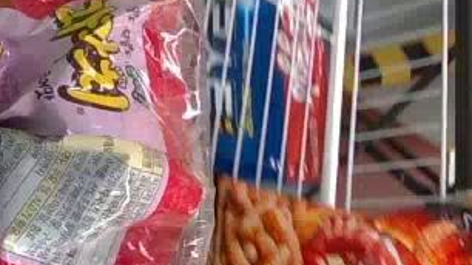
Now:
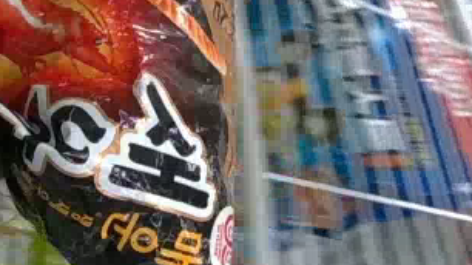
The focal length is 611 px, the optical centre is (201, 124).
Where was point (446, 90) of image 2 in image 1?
[293, 71]
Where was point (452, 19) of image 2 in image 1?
[326, 2]
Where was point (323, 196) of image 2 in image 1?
hidden
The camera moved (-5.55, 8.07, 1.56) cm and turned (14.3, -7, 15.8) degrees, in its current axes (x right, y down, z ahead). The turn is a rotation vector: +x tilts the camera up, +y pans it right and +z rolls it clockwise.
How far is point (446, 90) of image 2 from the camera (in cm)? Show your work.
Match in image 1: (293, 71)
Lens distortion: small
Without the rotation = (293, 71) rotated by (-14.3, 7, -15.8) degrees = (374, 189)
Disparity in y = 189 - 90 = 99 px
Pixels from centre = 189 - 124 = 65 px
Depth = (focal length × move down - pixels from centre × move ahead) / disparity = (611 × 8.07 - 65 × 1.56) / 99 = (4930.77 - 101.4) / 99 = 4829.37 / 99 = 48.8 cm
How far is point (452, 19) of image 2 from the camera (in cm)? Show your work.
Match in image 1: (326, 2)
Lens distortion: small
Without the rotation = (326, 2) rotated by (-14.3, 7, -15.8) degrees = (384, 113)
Disparity in y = 113 - 19 = 94 px
Pixels from centre = 113 - 124 = -11 px
Depth = (focal length × move down - pixels from centre × move ahead) / disparity = (611 × 8.07 - (-11) × 1.56) / 94 = (4930.77 - (-17.16)) / 94 = 4947.93 / 94 = 52.6 cm
